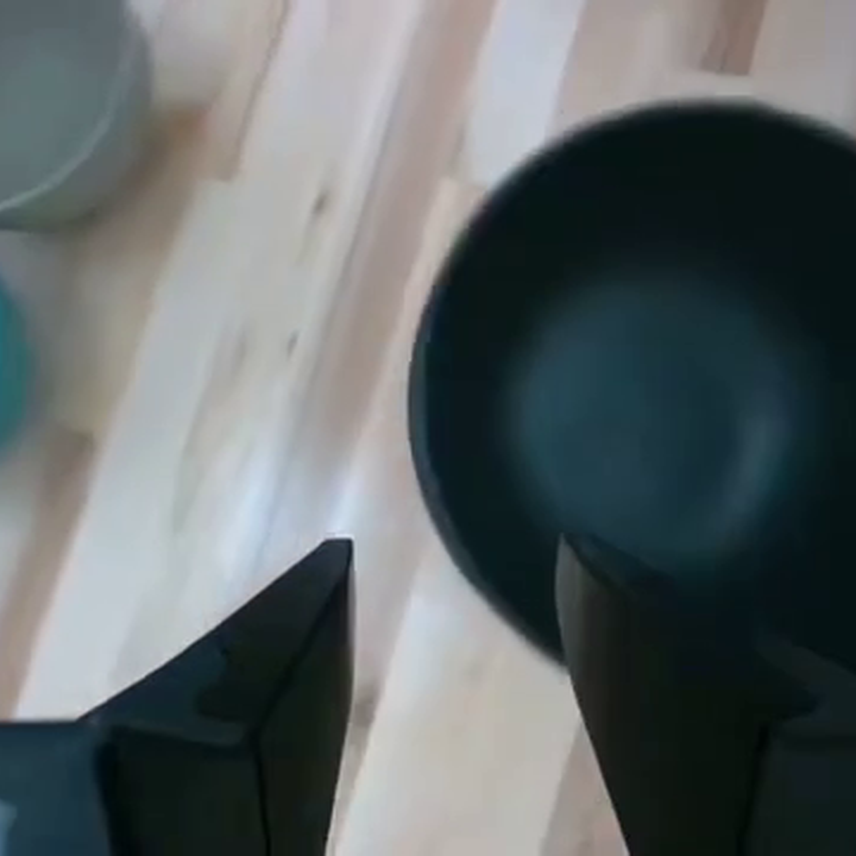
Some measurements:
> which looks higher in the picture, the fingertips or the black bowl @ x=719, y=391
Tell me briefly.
The black bowl @ x=719, y=391 is higher in the picture.
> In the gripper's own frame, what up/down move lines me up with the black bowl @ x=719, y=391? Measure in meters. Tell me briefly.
Move the gripper 0.022 meters down.
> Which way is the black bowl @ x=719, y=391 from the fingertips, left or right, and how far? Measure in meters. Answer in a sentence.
With respect to the gripper tips, the lateral displacement of the black bowl @ x=719, y=391 is 0.108 meters to the right.
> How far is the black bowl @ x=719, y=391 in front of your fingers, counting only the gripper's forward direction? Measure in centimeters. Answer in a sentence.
Ignoring sideways offset, the black bowl @ x=719, y=391 is ahead of the fingertips along the tool axis by 16.2 centimeters.
